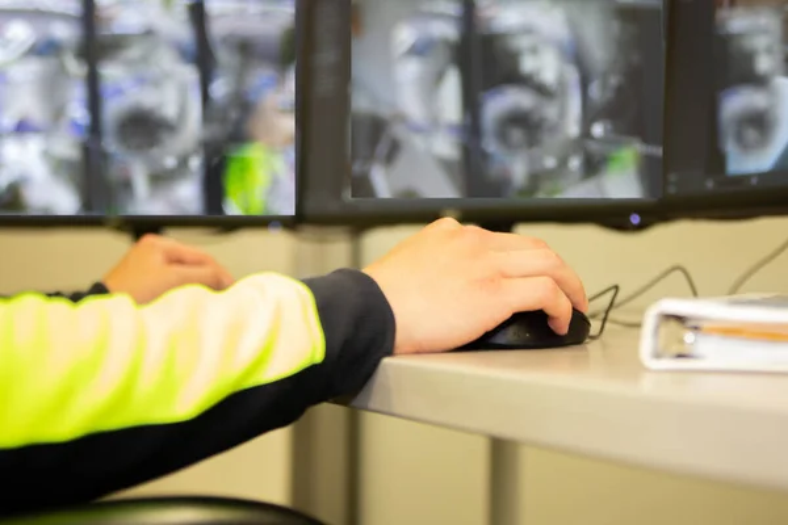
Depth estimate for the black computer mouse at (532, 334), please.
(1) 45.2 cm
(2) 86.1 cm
2
